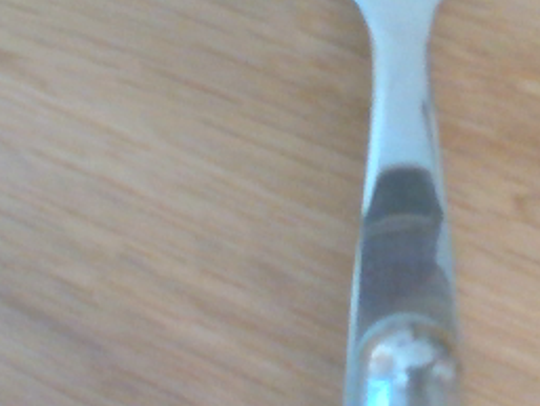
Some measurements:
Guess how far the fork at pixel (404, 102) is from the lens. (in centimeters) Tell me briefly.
Somewhere near 14.4cm.

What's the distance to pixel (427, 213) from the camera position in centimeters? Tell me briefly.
14.2cm.

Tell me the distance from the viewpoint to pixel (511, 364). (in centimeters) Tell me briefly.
14.9cm from the camera.

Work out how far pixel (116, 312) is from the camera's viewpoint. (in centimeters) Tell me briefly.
14.4cm.

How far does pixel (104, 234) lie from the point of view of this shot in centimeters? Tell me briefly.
Depth: 14.4cm.

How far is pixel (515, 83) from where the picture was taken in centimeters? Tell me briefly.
About 14.8cm from the camera.

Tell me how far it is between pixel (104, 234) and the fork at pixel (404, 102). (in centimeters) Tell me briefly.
About 3.7cm.

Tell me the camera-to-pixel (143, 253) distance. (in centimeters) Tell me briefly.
Somewhere near 14.4cm.

